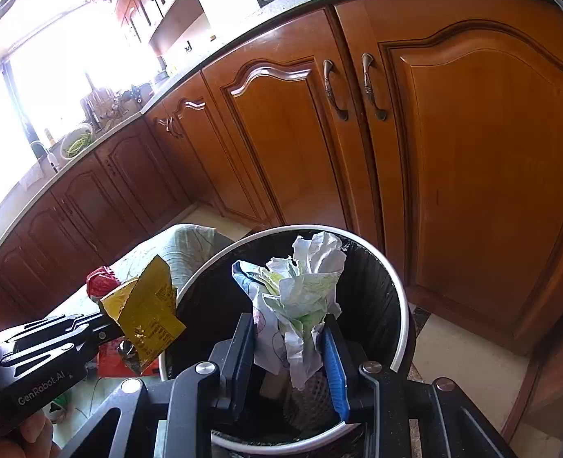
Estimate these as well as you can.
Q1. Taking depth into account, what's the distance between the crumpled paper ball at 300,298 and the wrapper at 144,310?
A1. About 0.084 meters.

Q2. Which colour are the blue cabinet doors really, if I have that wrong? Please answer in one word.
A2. Brown

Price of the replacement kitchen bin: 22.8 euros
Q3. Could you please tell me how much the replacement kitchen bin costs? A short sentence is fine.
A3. The replacement kitchen bin costs 22.8 euros.

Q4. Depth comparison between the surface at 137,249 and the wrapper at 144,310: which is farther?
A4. The surface at 137,249.

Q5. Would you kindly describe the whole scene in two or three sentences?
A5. This is a kitchen with glossy brown wooden cabinets along a counter and bright light coming in at the upper left. In the foreground, black gripper fingers hold a crumpled, mostly white piece of packaging over a dark container. Another black gripper on the left holds a yellow wrapper above a pale patterned cloth.

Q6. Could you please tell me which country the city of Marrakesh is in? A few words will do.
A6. It is in Morocco

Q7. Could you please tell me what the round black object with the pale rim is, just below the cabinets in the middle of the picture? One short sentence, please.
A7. It looks like an open bin.

